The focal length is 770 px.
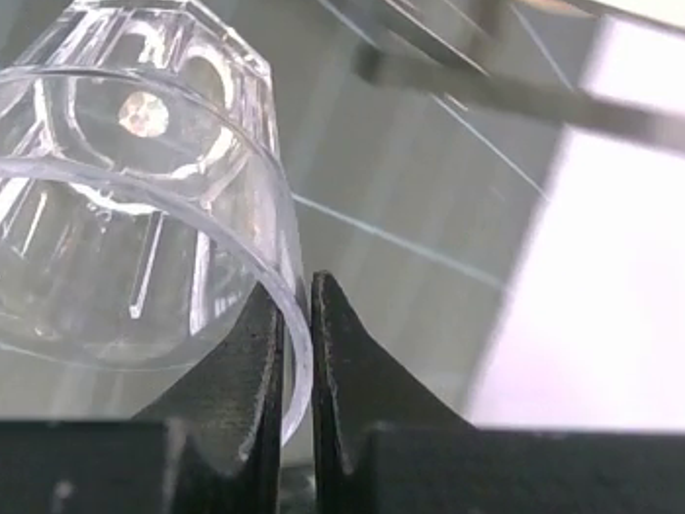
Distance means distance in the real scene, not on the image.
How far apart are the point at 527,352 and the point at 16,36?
714 mm

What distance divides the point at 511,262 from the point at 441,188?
23.0 cm

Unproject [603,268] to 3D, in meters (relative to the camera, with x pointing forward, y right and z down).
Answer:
(0.856, 0.286, 0.012)

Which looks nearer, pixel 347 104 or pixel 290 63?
pixel 290 63

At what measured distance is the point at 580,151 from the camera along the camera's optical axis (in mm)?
864

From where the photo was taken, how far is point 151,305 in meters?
0.161

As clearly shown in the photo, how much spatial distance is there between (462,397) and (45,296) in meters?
0.724

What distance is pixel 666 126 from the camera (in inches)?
14.99

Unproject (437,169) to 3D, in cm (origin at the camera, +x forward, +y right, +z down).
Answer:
(61.1, 7.5, -7.1)

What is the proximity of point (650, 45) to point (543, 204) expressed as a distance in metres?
0.222

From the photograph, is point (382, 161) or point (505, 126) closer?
point (382, 161)

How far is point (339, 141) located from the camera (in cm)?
48.5

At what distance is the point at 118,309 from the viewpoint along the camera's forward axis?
16.0 centimetres

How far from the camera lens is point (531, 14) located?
2.185ft

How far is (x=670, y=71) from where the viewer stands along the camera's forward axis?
0.849 metres

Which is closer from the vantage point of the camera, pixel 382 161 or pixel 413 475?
pixel 413 475

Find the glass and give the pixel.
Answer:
[57, 235]

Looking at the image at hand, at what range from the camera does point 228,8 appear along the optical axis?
367mm
